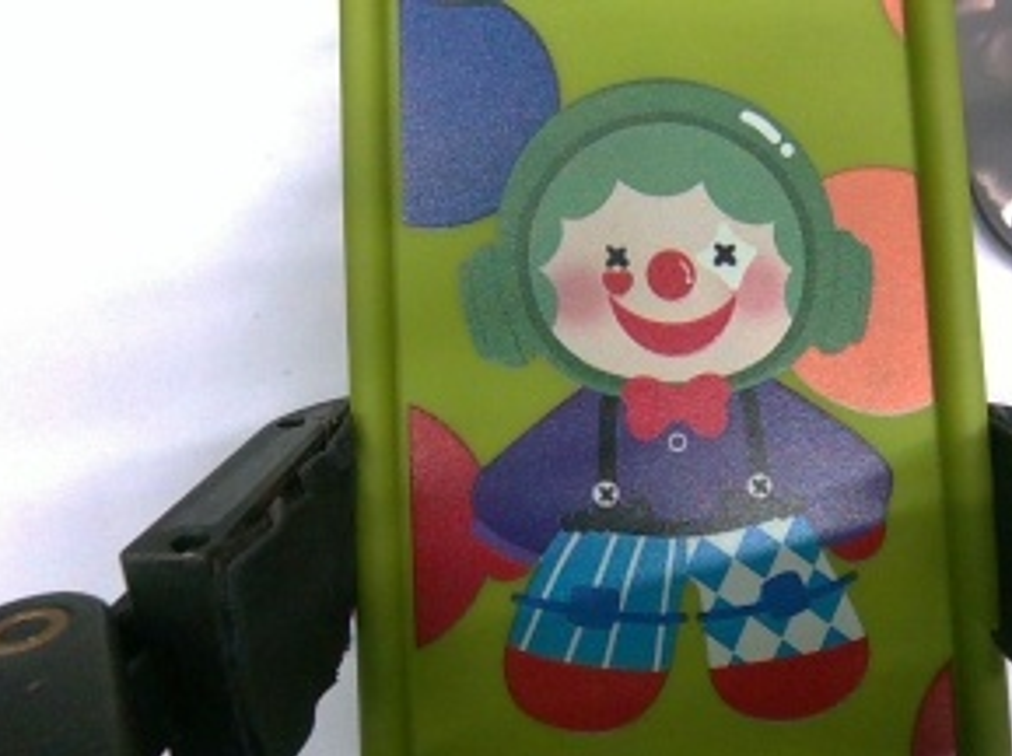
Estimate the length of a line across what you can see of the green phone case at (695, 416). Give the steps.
True size ≈ 6.9 cm
Edges: (360, 426), (983, 409)
Size in pixels = √((983 − 360)² + (426 − 409)²) = 623 px
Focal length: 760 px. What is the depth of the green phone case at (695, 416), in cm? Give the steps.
Distance = focal length × true size / size in pixels = 760 × 6.9 / 623 = 8.4 cm
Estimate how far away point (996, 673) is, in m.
0.084
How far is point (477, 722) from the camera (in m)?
0.080
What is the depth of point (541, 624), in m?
0.081
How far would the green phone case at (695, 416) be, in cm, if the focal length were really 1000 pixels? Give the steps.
Distance = focal length × true size / size in pixels = 1000 × 6.9 / 623 = 11.1 cm
